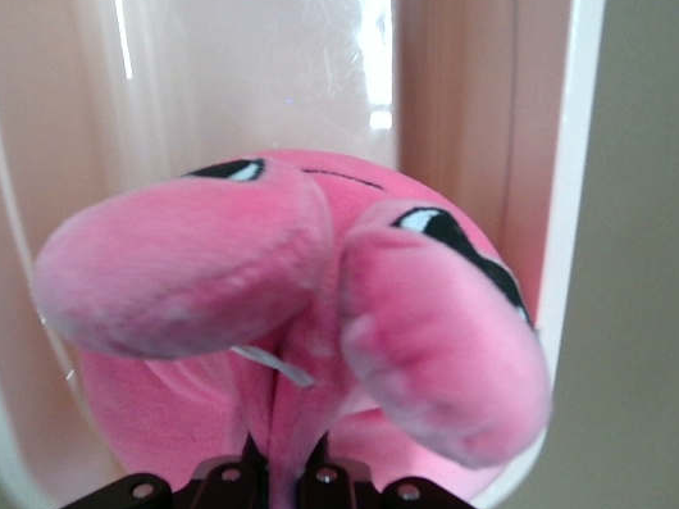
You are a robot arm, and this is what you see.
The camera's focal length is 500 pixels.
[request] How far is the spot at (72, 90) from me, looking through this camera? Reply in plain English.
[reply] 0.274 metres, roughly.
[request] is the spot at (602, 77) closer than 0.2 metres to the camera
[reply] No
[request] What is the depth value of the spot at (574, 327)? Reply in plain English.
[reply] Looks like 0.369 metres.
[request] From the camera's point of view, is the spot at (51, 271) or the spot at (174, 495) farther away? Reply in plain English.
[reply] The more distant is the spot at (51, 271).
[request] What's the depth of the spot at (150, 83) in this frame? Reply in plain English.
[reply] That's 0.292 metres.
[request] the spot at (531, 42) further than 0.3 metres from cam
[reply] No
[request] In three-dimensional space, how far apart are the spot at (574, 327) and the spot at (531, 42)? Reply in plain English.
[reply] Somewhere around 0.234 metres.
